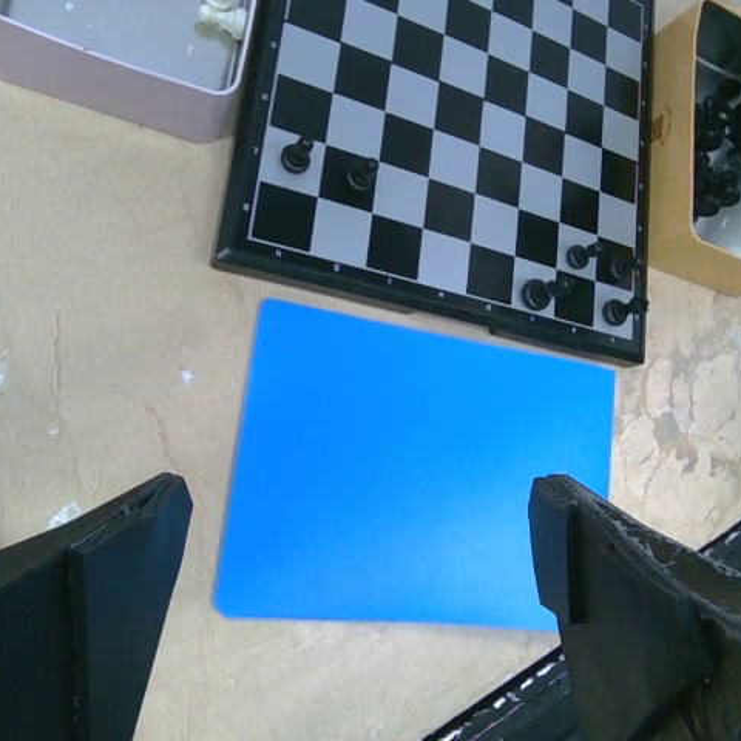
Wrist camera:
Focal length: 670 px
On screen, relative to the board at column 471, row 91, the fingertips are lower.
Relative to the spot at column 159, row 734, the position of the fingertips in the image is higher.
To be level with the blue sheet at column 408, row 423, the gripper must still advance 14.8 centimetres.
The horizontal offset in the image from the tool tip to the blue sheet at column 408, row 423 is 1.1 centimetres to the right.
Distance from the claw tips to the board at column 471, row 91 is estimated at 32.9 centimetres.
